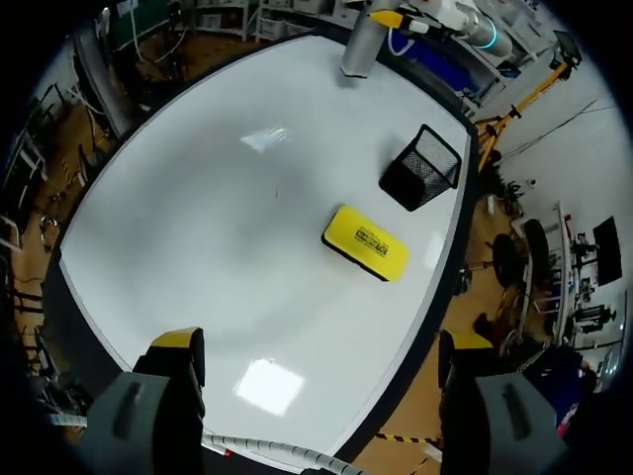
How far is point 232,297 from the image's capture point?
22.0cm

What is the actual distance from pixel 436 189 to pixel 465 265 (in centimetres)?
136.0

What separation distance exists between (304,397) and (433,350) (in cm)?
127.6

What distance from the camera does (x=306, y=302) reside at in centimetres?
23.8

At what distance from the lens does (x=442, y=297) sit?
0.948ft

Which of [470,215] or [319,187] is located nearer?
[319,187]

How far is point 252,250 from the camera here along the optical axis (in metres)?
0.239

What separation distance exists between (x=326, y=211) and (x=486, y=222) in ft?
6.569

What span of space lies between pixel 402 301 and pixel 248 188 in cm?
25.7

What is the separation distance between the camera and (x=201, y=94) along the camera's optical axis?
0.274m

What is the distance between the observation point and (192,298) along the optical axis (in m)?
0.207

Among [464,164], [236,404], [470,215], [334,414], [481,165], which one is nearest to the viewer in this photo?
[236,404]

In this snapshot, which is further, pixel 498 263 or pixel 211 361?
pixel 498 263

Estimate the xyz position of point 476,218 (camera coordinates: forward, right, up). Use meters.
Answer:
(1.492, 1.389, 0.217)

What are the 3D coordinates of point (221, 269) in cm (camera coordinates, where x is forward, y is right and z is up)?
(22.4, -11.8, -3.2)

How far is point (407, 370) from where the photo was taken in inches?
9.74

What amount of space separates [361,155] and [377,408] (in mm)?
388

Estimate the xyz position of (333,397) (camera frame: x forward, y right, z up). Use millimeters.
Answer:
(215, 16, -200)

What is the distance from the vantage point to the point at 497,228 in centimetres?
156.7

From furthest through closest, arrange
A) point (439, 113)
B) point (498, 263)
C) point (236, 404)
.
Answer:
1. point (498, 263)
2. point (439, 113)
3. point (236, 404)

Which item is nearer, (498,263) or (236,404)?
(236,404)

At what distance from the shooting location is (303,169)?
10.99 inches

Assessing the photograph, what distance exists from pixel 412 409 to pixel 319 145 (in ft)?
5.091
